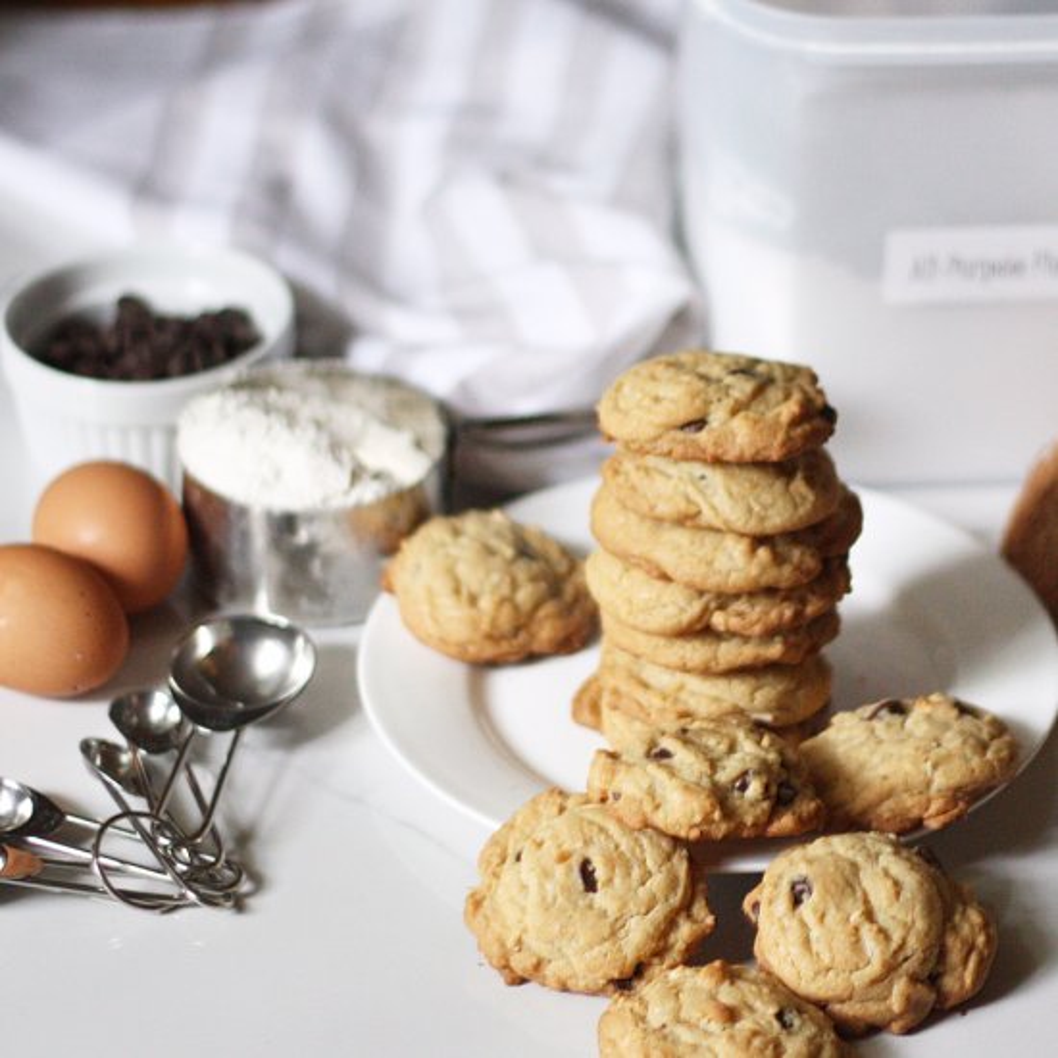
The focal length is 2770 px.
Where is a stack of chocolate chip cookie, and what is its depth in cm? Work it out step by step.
Pixel: (716, 543)
Edge pixels: (708, 716), (728, 354)
Size in the image = sqrt((728 - 708)^2 + (716 - 354)^2) = 363 px
True size: about 9.6 cm
Distance from the camera = focal length * true size / size in the image = 2770 * 9.6 / 363 = 73.3 cm
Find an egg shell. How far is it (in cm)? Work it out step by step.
Pixel: (116, 528)
Edge pixels: (54, 479), (179, 578)
Size in the image = sqrt((179 - 54)^2 + (578 - 479)^2) = 159 px
True size: about 4.8 cm
Distance from the camera = focal length * true size / size in the image = 2770 * 4.8 / 159 = 83.6 cm
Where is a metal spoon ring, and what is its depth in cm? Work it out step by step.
Pixel: (135, 895)
Edge pixels: (100, 824), (166, 912)
Size in the image = sqrt((166 - 100)^2 + (912 - 824)^2) = 110 px
True size: about 3.0 cm
Distance from the camera = focal length * true size / size in the image = 2770 * 3.0 / 110 = 75.5 cm
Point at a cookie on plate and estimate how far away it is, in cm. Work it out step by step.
Pixel: (724, 549)
Edge pixels: (595, 537), (847, 553)
Size in the image = sqrt((847 - 595)^2 + (553 - 537)^2) = 253 px
True size: about 6.7 cm
Distance from the camera = focal length * true size / size in the image = 2770 * 6.7 / 253 = 73.4 cm
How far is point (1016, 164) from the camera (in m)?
0.839
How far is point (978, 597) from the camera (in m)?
0.832
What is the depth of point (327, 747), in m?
0.807
